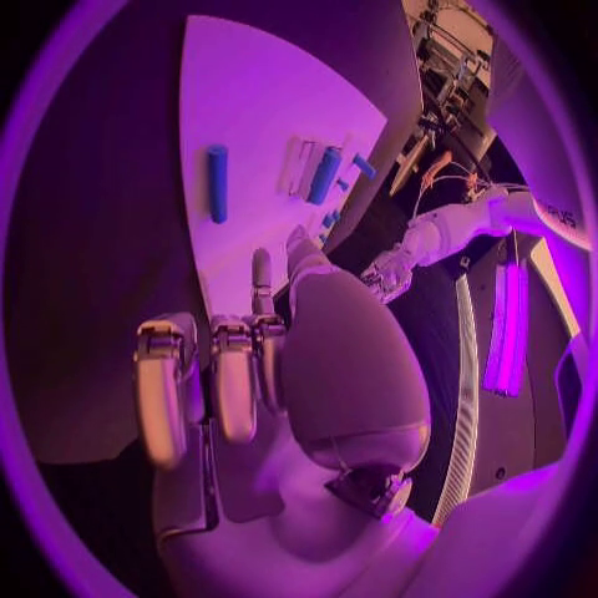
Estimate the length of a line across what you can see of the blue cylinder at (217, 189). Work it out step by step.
True size ≈ 4.7 cm
Edges: (217, 145), (217, 222)
Apparent size = 222 − 145 = 77 px
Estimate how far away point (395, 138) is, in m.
0.37
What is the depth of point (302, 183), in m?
0.18
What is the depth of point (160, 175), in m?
0.08
